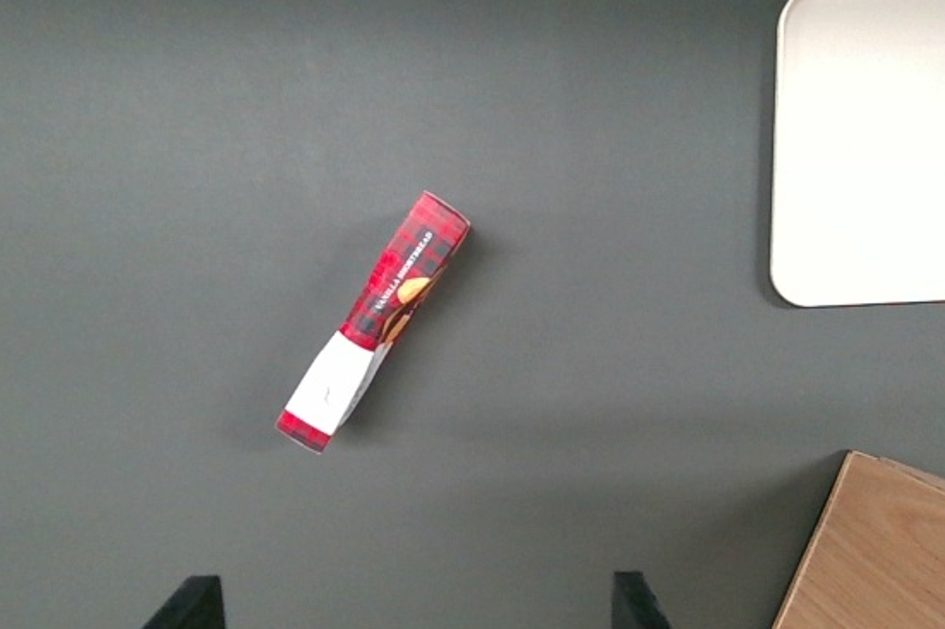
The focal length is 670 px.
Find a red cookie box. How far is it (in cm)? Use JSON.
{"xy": [376, 319], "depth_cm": 49.4}
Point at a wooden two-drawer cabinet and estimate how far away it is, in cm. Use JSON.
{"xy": [913, 616], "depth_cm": 47.8}
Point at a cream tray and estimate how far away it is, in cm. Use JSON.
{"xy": [887, 151], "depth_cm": 56.6}
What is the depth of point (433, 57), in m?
0.553
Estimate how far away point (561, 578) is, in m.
0.621
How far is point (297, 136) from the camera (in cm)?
56.1
